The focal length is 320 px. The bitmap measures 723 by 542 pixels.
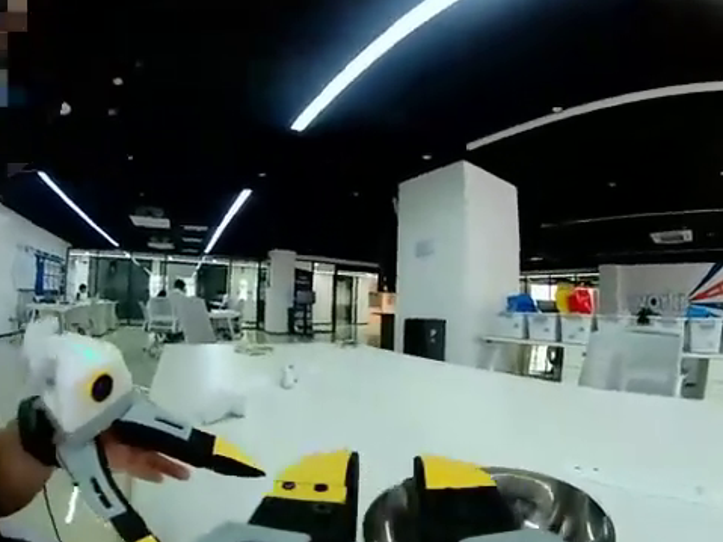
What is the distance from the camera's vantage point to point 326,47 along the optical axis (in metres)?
1.93

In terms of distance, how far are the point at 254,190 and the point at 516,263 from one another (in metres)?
3.80

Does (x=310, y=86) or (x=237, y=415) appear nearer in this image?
(x=237, y=415)

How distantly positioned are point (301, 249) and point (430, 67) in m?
4.66

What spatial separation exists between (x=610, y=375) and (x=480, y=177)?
8.696 ft

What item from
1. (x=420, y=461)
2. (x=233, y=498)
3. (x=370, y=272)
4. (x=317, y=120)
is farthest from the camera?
(x=370, y=272)

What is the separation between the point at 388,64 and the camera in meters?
2.11

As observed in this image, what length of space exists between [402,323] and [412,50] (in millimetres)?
2755

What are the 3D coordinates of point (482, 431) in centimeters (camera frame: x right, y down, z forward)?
(24.6, 32.6, 56.1)

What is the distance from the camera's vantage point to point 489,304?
3003 mm

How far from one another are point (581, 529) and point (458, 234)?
304.6cm

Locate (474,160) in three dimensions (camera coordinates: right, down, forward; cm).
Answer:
(126.8, -128.9, 334.0)

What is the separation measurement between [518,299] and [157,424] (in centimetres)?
288.0

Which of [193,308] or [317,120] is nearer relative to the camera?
[193,308]

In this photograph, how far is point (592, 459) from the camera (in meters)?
0.36

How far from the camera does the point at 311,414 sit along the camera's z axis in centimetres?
66.7

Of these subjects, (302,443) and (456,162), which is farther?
(456,162)

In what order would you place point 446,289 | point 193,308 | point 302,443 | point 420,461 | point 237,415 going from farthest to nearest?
point 446,289 > point 193,308 > point 237,415 > point 302,443 > point 420,461

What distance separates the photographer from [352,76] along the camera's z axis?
2.00 metres

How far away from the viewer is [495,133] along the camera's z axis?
2.77m

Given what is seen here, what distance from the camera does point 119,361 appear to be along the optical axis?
17.5 centimetres

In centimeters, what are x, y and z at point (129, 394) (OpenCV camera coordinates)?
(-19.2, 9.4, 19.4)

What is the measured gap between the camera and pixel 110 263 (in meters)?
5.67
